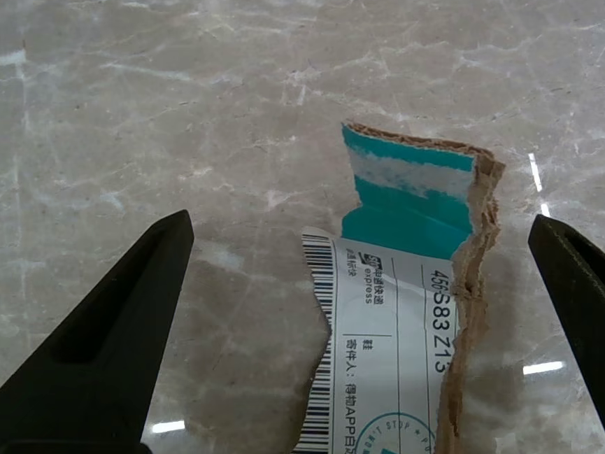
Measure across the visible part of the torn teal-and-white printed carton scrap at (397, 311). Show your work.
True size: about 5.5 cm
Edge pixels: (317, 300), (482, 324)
Size in pixels = sqrt((482 - 317)^2 + (324 - 300)^2) = 167 px
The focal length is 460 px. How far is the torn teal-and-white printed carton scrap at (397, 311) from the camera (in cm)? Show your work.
Distance = focal length * true size / size in pixels = 460 * 5.5 / 167 = 15.1 cm
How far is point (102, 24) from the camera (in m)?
0.174
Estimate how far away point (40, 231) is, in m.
0.152
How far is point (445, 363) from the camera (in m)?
0.146
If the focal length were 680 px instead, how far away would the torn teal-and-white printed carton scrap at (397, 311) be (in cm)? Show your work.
Distance = focal length * true size / size in pixels = 680 * 5.5 / 167 = 22.4 cm
